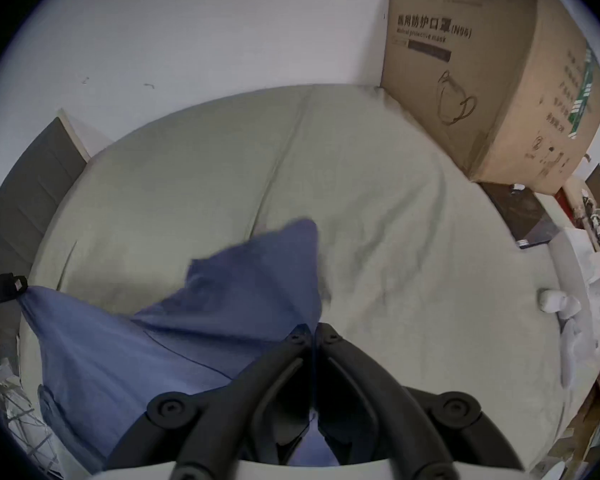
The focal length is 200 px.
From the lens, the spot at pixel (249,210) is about 0.280 m away.
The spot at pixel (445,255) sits 0.220 m from the camera.
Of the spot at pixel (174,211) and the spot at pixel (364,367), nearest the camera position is the spot at pixel (364,367).
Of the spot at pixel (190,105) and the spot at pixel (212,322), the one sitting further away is the spot at pixel (190,105).
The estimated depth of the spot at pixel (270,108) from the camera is 0.485 m.
